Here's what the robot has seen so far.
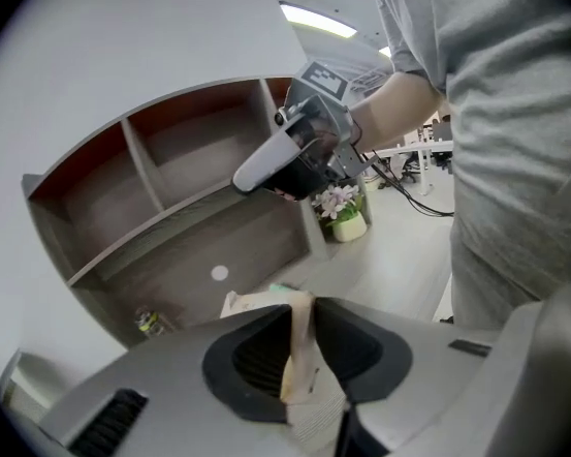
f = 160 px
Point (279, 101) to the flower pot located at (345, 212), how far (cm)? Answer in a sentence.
Going straight from point (279, 101) to the flower pot located at (345, 212) covers 45 cm.
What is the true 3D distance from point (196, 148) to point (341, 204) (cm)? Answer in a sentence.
The distance of point (196, 148) from point (341, 204) is about 46 cm.
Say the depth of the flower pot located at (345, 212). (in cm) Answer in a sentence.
In this image, the depth of the flower pot located at (345, 212) is roughly 51 cm.
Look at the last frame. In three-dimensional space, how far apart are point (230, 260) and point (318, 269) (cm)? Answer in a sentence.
Between point (230, 260) and point (318, 269), the distance is 27 cm.
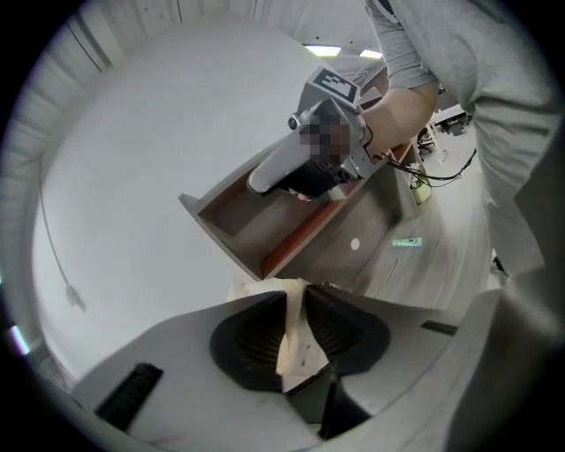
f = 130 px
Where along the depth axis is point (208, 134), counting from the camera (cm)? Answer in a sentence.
Point (208, 134) sits 35 cm from the camera.
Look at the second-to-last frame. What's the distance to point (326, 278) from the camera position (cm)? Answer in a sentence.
From the look of it, point (326, 278) is 42 cm from the camera.
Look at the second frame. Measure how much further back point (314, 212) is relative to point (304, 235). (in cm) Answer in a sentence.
Point (314, 212) is farther from the camera than point (304, 235) by 10 cm.
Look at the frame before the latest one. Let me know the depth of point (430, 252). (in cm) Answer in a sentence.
Seen from the camera, point (430, 252) lies at a depth of 31 cm.
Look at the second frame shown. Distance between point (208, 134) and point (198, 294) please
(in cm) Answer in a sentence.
A string stretched from point (208, 134) to point (198, 294) would measure 53 cm.
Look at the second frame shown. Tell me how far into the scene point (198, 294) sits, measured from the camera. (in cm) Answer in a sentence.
The scene depth at point (198, 294) is 35 cm.
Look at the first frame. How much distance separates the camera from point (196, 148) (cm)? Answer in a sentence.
The distance from the camera to point (196, 148) comes out to 36 cm.
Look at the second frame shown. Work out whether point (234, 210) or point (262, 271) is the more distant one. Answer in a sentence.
Ranking point (234, 210) and point (262, 271) by depth, the farther comes out as point (234, 210).
